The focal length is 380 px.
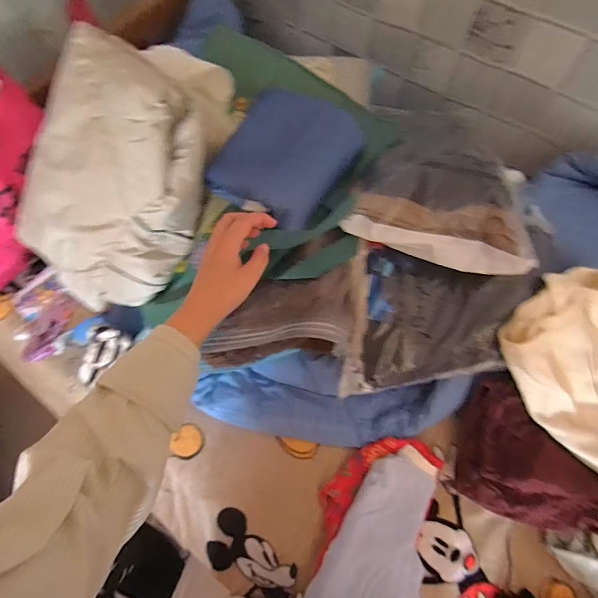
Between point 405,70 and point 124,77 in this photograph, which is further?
point 405,70

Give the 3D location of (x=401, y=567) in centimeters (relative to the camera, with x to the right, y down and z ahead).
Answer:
(14.9, 38.9, 55.3)

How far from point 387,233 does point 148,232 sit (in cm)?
31.4

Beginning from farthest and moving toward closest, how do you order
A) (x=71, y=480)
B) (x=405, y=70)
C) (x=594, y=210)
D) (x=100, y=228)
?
(x=405, y=70) → (x=594, y=210) → (x=100, y=228) → (x=71, y=480)

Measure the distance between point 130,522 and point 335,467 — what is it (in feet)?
1.239

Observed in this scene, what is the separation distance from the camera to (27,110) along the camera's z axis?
25.41 inches

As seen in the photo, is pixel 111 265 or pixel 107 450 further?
pixel 111 265

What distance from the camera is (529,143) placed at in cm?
80.4

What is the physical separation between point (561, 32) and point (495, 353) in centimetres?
55.8

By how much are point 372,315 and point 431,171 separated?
0.209 meters

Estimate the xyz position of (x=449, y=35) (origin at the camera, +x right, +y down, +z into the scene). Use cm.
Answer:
(29.8, -52.3, 75.6)

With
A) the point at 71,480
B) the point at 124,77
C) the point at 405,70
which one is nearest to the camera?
the point at 71,480

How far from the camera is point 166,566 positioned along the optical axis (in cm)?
98.4

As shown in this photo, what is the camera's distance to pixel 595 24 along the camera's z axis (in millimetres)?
610

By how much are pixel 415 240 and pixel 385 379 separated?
0.677 ft

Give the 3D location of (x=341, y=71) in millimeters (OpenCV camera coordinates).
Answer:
(82, -440, 738)

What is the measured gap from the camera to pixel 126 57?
0.455 m

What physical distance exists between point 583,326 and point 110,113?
69.3 centimetres

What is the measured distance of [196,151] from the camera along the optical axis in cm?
47.9

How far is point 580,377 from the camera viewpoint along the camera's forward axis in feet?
1.830

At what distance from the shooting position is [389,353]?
0.550 meters

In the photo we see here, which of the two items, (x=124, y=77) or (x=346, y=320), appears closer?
(x=124, y=77)

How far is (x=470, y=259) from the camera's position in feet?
1.695
